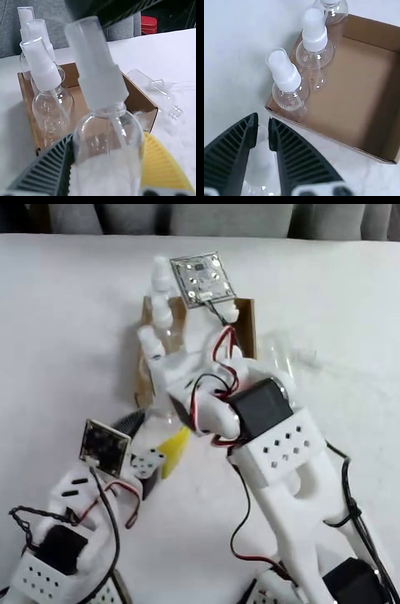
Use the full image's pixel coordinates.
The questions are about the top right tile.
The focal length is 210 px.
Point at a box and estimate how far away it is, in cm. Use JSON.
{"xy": [362, 81], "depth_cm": 31.7}
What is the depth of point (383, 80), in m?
0.312
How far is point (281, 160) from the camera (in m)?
0.101
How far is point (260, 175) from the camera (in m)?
0.290
